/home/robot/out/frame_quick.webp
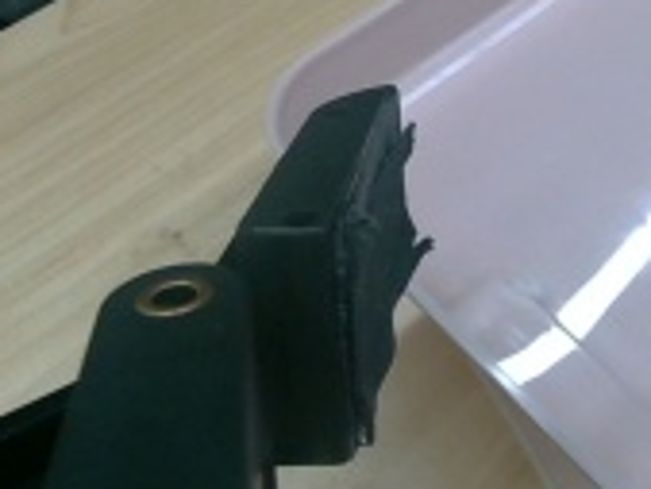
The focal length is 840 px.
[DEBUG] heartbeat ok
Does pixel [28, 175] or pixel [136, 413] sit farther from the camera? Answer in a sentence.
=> Between pixel [136, 413] and pixel [28, 175], the one that lies farther from the camera is pixel [28, 175].
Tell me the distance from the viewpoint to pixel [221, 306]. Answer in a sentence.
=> Seen from the camera, pixel [221, 306] lies at a depth of 76mm.
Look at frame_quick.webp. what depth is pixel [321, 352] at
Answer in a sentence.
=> As far as I can tell, pixel [321, 352] is 83mm from the camera.
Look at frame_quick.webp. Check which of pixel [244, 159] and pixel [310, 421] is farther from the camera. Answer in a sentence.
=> Out of pixel [244, 159] and pixel [310, 421], the one further from the camera is pixel [244, 159].
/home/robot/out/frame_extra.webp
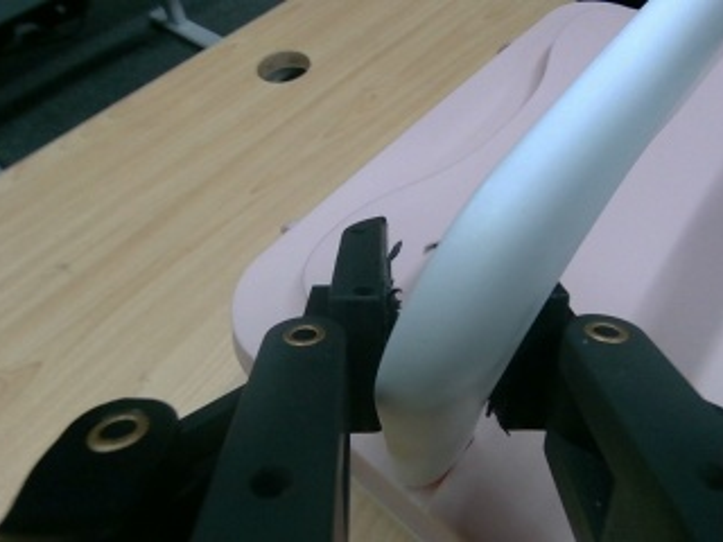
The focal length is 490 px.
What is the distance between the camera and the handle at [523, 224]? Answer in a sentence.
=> The handle at [523, 224] has a depth from the camera of 70mm.
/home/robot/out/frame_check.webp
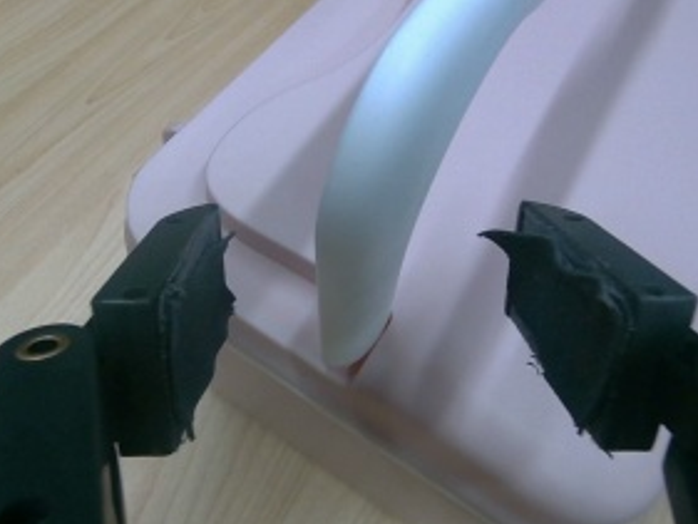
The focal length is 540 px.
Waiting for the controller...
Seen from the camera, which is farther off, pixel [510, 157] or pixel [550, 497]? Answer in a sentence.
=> Between pixel [510, 157] and pixel [550, 497], the more distant from the lens is pixel [510, 157].
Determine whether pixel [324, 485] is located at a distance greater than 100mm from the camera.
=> yes
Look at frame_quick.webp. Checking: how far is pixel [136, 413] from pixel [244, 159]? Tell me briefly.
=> The distance of pixel [136, 413] from pixel [244, 159] is about 268mm.
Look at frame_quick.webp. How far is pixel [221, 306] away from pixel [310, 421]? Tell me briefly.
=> Measured point to point, pixel [221, 306] and pixel [310, 421] are 17mm apart.
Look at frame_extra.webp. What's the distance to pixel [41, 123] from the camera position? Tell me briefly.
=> The camera sees pixel [41, 123] at a depth of 1502mm.
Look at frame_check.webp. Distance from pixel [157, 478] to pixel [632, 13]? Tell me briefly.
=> The straight-line distance between pixel [632, 13] and pixel [157, 478] is 293mm.
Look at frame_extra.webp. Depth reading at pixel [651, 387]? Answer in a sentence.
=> From where the picture was taken, pixel [651, 387] is about 62mm away.
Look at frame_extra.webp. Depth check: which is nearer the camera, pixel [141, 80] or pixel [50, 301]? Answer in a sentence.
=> Looking at pixel [141, 80] and pixel [50, 301], the camera sits closer to pixel [50, 301].
